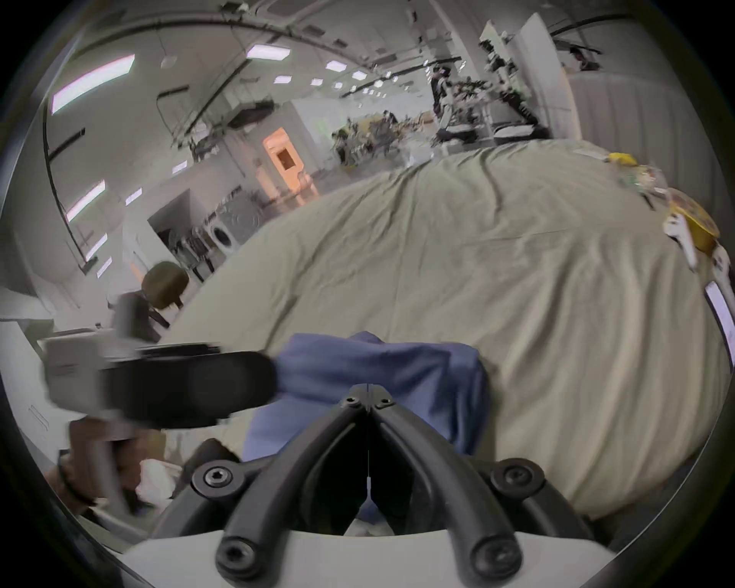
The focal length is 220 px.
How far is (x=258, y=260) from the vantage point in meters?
0.736

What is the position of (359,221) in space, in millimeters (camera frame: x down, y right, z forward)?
(-197, -22, 571)

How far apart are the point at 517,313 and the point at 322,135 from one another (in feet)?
25.433

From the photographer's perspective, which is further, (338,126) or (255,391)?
(338,126)

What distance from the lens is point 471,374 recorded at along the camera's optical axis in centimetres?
16.5

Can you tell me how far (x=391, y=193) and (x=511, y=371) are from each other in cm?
63.0

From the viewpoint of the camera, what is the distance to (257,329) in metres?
0.393

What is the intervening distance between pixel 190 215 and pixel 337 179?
506.5 cm

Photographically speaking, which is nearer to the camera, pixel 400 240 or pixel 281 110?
pixel 400 240

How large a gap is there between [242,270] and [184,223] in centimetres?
734.8

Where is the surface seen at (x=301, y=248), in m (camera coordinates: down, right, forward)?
(-0.134, -0.194, 0.604)

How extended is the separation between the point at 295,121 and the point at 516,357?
801.8cm

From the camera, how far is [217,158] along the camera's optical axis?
17.984 feet

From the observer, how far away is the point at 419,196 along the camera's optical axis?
1.785 ft

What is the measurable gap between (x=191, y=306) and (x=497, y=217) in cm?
117.4

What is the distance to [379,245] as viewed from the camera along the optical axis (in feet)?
1.410

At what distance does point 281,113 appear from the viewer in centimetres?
515.3

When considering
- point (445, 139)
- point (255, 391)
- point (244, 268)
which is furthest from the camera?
point (445, 139)

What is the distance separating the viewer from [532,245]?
0.260m

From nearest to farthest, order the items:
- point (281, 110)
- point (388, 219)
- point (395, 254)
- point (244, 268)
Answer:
point (395, 254) < point (388, 219) < point (244, 268) < point (281, 110)

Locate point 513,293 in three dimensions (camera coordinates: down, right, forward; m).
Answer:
(-0.001, 0.176, 0.225)

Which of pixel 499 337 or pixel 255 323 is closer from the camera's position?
pixel 499 337

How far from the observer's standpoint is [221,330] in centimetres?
46.8
